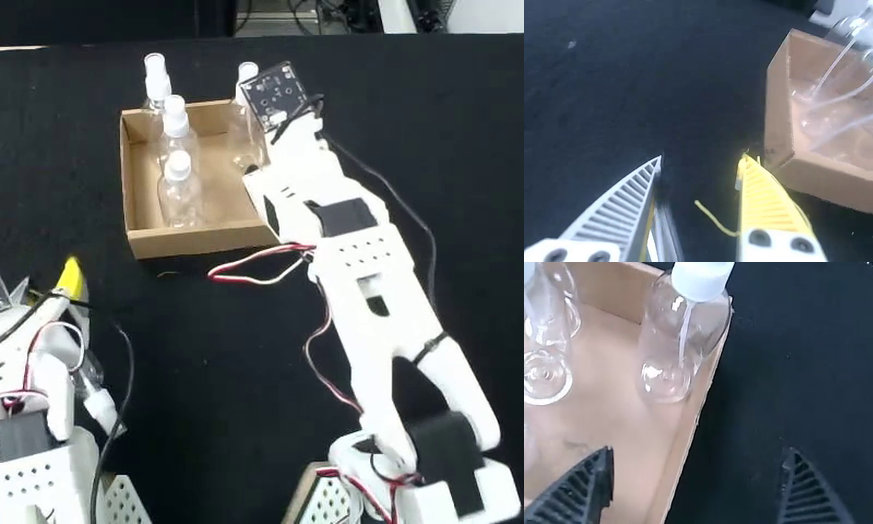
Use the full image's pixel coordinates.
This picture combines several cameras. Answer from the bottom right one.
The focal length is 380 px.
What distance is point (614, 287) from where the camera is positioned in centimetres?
24.0

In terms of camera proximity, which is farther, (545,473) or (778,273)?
(778,273)

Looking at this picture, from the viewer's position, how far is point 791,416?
266mm

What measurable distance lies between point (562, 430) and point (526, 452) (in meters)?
0.026

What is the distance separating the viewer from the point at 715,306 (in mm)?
178

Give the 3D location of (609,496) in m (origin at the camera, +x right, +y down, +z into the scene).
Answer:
(-0.028, 0.032, 0.115)

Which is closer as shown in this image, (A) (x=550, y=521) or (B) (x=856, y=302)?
(A) (x=550, y=521)

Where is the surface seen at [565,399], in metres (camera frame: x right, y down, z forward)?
(-0.085, 0.004, 0.235)

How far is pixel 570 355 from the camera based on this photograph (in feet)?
0.792

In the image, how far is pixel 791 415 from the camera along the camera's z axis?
26.6 centimetres

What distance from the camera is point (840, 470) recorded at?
258mm

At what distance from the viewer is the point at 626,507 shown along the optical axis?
219mm

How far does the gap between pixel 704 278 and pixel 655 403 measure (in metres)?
0.109

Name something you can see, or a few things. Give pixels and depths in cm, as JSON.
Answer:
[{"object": "cardboard box", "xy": [619, 273], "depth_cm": 22.8}]

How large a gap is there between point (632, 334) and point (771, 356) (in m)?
0.101

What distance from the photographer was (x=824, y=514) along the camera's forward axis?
0.096 meters

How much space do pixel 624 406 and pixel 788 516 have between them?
6.45 inches

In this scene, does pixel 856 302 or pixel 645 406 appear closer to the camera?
pixel 645 406
